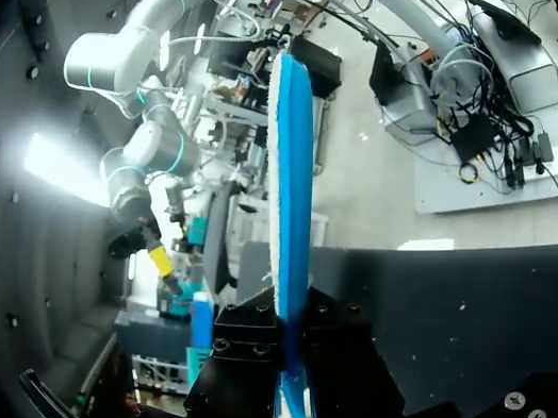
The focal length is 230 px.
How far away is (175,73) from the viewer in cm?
413.0

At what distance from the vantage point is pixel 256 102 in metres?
2.18

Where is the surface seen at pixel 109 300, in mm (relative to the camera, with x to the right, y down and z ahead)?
(-4104, 2182, 3919)

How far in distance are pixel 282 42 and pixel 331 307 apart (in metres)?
2.36

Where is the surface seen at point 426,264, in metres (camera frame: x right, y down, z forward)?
(0.129, 0.049, 0.163)

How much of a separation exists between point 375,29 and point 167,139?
590mm

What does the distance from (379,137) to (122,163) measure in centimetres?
131.2

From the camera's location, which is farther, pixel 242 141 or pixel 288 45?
pixel 242 141

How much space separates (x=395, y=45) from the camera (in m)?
0.88

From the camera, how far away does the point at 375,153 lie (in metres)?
1.25

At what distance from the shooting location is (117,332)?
1.27 meters

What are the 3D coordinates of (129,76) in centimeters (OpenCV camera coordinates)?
(-28.0, -24.1, 29.1)

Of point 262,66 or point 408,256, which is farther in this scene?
point 262,66

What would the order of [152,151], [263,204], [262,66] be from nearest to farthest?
[152,151]
[263,204]
[262,66]

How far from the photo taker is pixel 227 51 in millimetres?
1649

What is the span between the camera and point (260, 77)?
1.90m

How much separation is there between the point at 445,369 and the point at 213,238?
1.62 meters

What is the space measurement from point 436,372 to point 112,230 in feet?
1.58

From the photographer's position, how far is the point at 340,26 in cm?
199.2

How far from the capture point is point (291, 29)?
314.5 cm

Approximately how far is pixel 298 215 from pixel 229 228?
1266mm

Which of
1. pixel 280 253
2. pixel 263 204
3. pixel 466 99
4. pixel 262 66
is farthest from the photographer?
pixel 262 66

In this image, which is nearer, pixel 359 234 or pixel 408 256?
pixel 408 256
